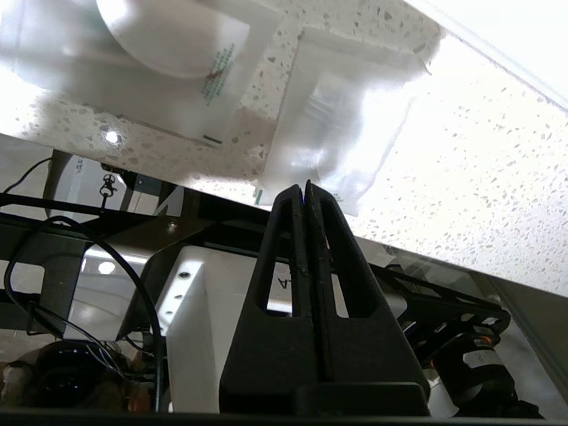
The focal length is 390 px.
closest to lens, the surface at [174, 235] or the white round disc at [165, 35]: The white round disc at [165, 35]
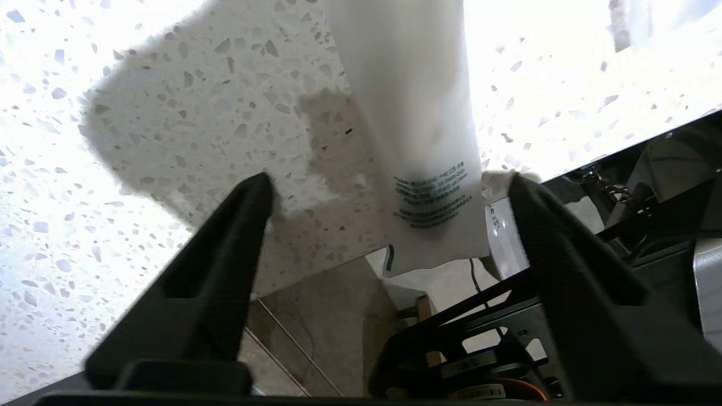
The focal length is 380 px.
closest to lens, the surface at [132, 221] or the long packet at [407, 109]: The long packet at [407, 109]
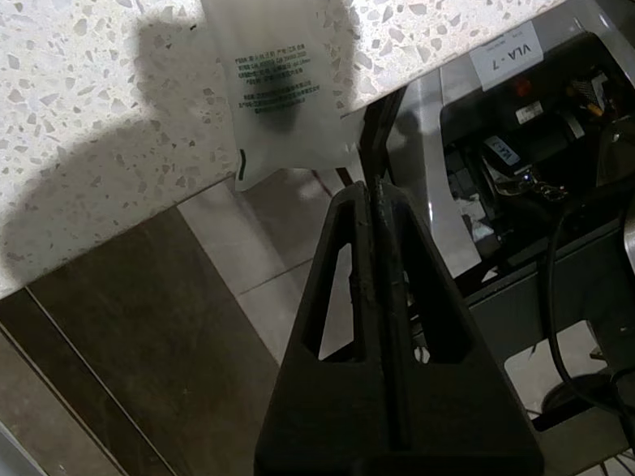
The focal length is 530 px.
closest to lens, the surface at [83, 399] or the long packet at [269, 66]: The long packet at [269, 66]
